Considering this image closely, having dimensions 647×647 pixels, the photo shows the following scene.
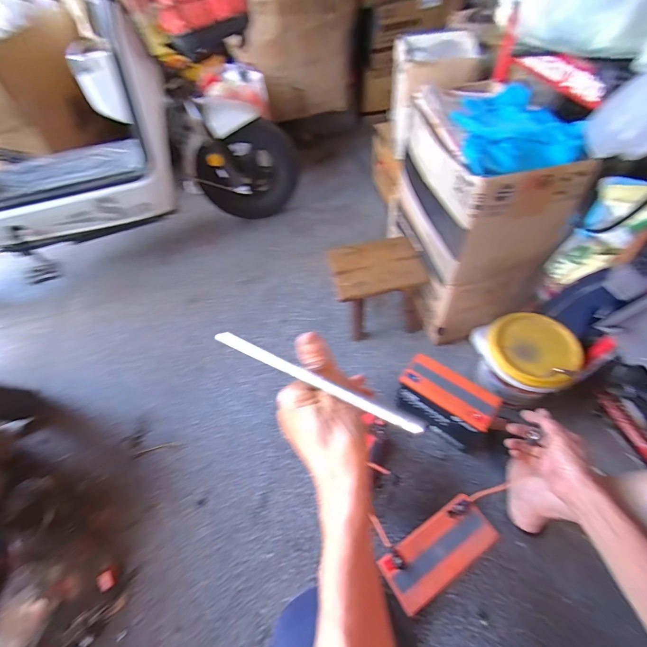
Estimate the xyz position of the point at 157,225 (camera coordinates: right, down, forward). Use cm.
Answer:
(-60.7, -35.9, 121.2)

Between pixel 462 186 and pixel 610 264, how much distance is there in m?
0.344

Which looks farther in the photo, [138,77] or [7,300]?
[7,300]

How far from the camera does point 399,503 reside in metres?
0.720

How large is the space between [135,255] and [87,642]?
1.059 meters

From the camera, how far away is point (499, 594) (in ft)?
2.046

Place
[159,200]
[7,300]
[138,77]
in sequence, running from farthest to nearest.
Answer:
1. [7,300]
2. [159,200]
3. [138,77]

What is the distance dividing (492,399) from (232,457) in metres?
0.600

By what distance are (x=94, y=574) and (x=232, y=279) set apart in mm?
848

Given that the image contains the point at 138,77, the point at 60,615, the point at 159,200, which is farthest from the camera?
the point at 159,200

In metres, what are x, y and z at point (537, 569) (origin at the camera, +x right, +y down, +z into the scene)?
(0.416, 0.480, 0.645)

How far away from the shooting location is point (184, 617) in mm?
629

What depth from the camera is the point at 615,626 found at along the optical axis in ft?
1.948

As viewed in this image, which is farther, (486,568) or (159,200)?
(159,200)

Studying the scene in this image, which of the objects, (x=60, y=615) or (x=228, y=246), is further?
(x=228, y=246)

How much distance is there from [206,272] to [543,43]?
3.552ft

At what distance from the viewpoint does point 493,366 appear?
2.438 ft

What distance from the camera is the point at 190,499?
0.753m

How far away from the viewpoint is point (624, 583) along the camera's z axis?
372 mm

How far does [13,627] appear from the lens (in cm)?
60.3

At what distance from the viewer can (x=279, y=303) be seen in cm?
109.0

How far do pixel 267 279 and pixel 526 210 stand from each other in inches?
31.03

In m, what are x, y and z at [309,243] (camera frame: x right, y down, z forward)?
(-0.055, -0.305, 1.262)
